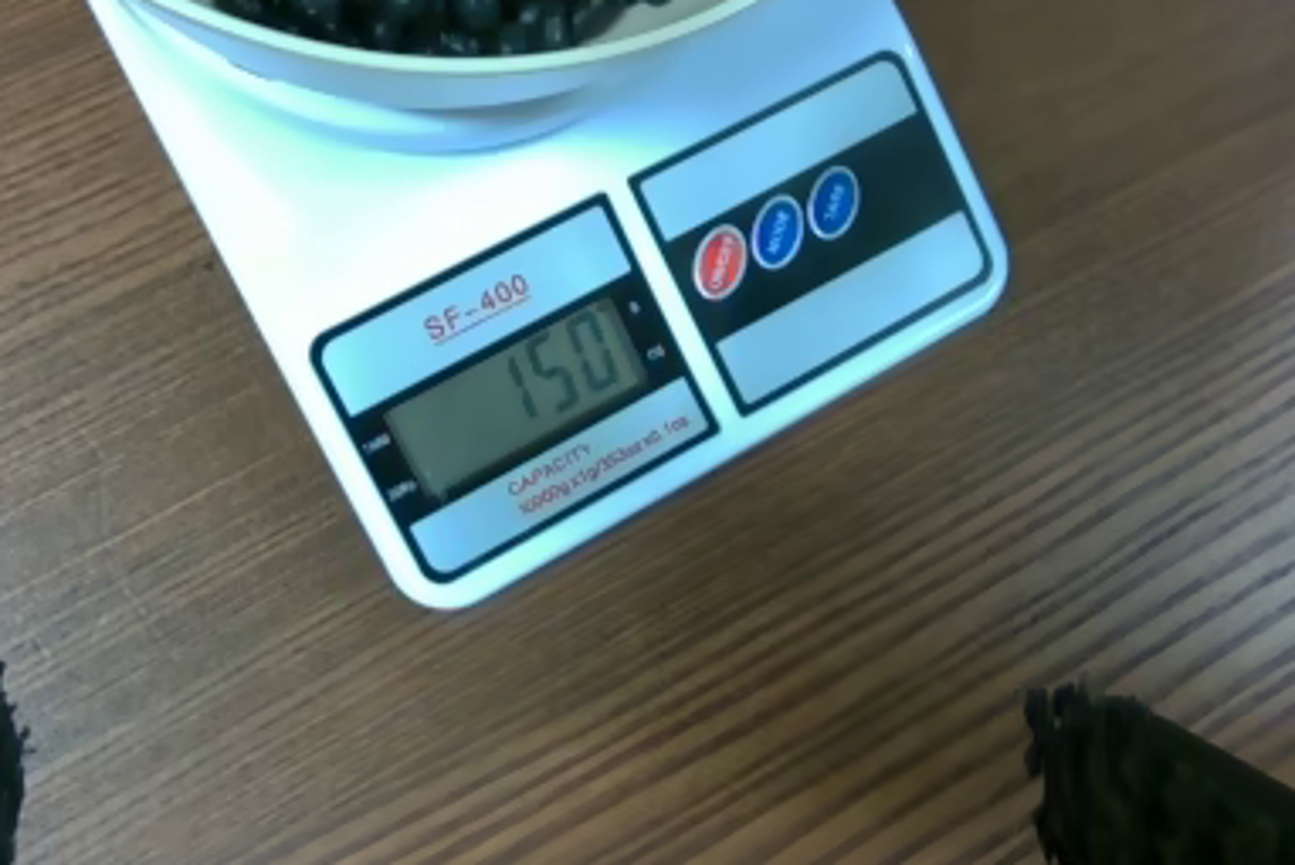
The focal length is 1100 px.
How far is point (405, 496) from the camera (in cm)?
21.9
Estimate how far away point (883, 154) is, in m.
0.238
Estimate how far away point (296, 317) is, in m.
0.215
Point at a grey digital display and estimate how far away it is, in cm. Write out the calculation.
Location: (564, 371)
Edge pixels: (407, 460), (629, 337)
Apparent size = √((629 - 407)² + (460 - 337)²) = 254 px
True size ≈ 5.2 cm
Distance = focal length · true size / apparent size = 1100 · 5.2 / 254 = 22.5 cm
